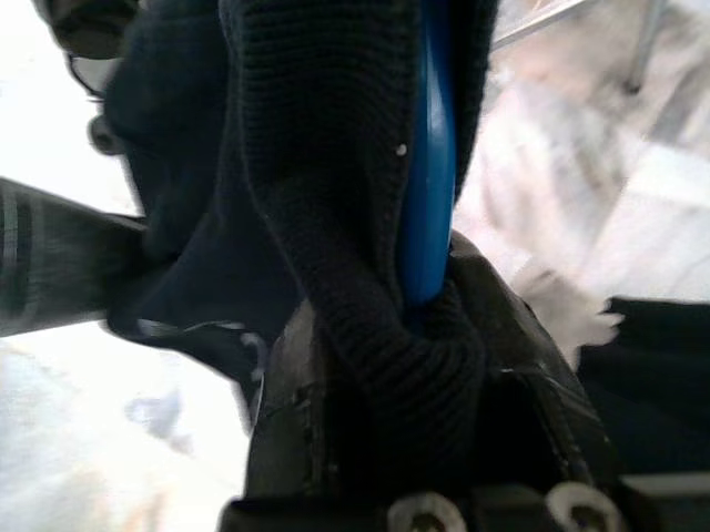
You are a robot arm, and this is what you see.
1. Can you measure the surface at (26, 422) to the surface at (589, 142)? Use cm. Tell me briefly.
approx 118.3 cm
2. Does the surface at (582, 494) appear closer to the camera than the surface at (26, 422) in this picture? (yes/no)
Yes
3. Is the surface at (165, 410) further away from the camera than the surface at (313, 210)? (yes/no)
Yes
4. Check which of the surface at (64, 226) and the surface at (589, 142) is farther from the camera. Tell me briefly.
The surface at (589, 142), I'd say.
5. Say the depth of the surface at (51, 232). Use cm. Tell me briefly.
About 24.6 cm.
